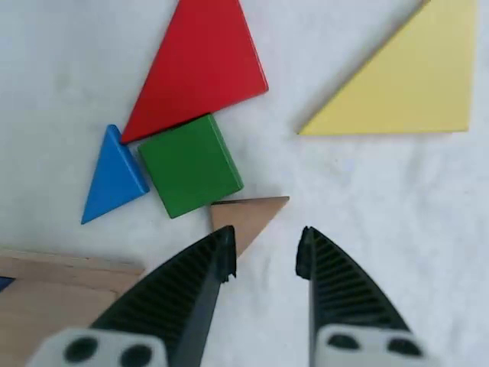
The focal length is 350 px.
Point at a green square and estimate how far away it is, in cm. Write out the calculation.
Position in the image: (192, 164)
Edge pixels: (173, 129), (206, 204)
Size in pixels = √((206 - 173)² + (204 - 129)²) = 82 px
True size ≈ 3.7 cm
Depth = focal length · true size / size in pixels = 350 · 3.7 / 82 = 15.8 cm
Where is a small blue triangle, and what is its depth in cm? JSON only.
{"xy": [113, 174], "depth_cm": 15.5}
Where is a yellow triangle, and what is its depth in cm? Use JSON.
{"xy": [412, 85], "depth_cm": 14.0}
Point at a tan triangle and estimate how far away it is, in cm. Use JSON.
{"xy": [243, 218], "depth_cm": 15.6}
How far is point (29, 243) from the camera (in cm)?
17.6
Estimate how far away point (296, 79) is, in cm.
15.1
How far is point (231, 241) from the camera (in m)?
0.122
